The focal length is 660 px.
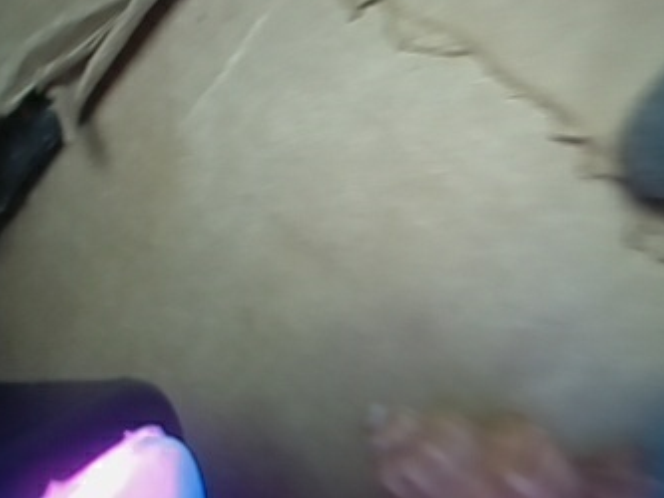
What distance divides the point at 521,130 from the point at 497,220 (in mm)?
14

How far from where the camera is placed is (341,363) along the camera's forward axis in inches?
3.93

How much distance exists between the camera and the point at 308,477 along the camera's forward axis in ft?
0.33

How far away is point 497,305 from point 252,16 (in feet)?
0.19

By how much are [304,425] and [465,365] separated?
0.084ft

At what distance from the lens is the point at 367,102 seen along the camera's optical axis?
0.10m

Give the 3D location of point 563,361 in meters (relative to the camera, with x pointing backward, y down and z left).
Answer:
(-0.093, 0.017, -0.033)

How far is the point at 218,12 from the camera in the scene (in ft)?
0.34

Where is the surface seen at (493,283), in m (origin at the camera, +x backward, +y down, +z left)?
(-0.096, 0.005, -0.023)

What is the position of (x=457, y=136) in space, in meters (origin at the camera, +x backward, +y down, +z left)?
(-0.097, -0.017, -0.019)

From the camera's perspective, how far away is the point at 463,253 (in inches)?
3.80

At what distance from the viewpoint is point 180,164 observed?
0.10 metres

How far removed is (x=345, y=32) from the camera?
10.0 centimetres

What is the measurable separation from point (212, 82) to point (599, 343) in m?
0.07

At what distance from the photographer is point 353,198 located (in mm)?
100

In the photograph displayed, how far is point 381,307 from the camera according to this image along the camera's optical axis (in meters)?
0.10

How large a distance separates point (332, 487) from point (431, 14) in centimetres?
7.3

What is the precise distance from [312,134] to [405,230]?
0.067 ft
